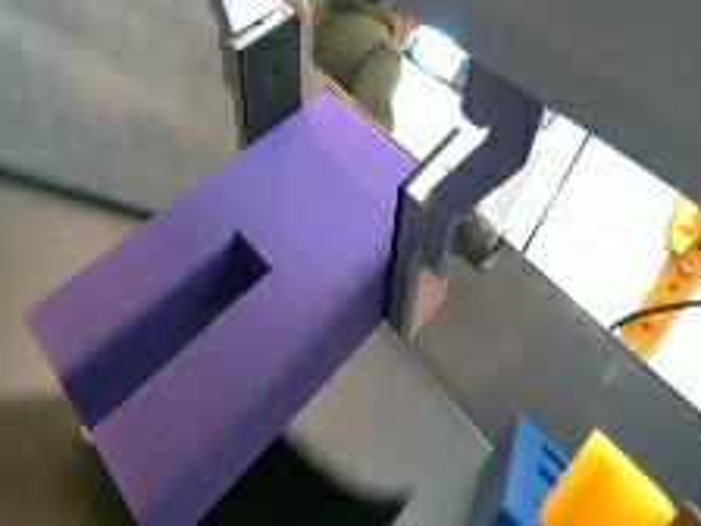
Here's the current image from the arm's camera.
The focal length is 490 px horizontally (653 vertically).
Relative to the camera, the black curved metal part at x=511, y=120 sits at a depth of 13.4 cm.
